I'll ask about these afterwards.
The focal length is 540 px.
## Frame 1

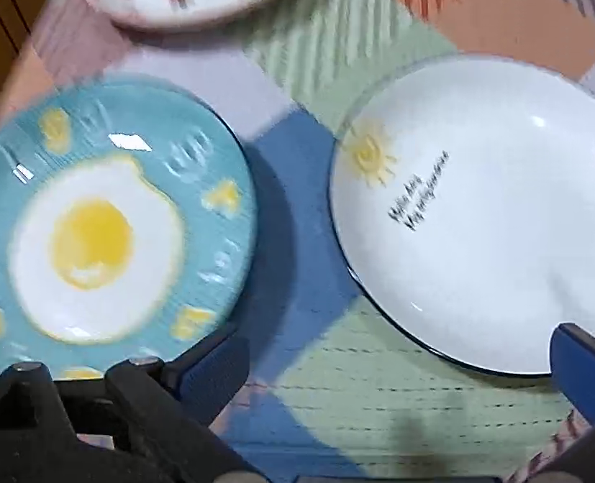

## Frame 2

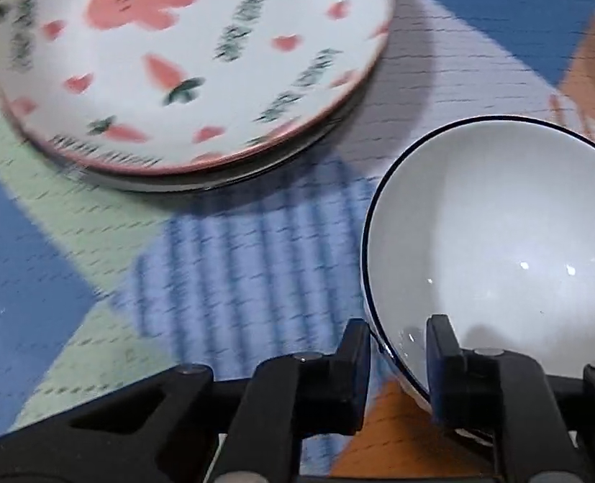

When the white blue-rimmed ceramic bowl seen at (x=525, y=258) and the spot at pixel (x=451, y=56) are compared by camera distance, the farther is the spot at pixel (x=451, y=56).
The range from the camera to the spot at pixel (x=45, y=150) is 0.198 metres.
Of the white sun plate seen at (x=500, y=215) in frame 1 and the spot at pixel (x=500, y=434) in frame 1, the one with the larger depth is the white sun plate seen at (x=500, y=215) in frame 1.
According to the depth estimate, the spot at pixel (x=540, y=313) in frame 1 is 0.262 metres from the camera.
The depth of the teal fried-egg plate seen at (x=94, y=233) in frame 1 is 0.294 metres.
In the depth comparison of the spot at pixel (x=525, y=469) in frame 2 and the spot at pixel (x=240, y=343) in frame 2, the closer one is the spot at pixel (x=525, y=469) in frame 2.
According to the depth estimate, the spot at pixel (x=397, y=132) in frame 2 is 0.266 metres from the camera.
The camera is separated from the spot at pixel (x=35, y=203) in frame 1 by 0.303 metres.
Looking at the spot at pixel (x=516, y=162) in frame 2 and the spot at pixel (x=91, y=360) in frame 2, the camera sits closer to the spot at pixel (x=516, y=162) in frame 2.
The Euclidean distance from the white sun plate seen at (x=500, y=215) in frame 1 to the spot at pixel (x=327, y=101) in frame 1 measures 0.131 metres.
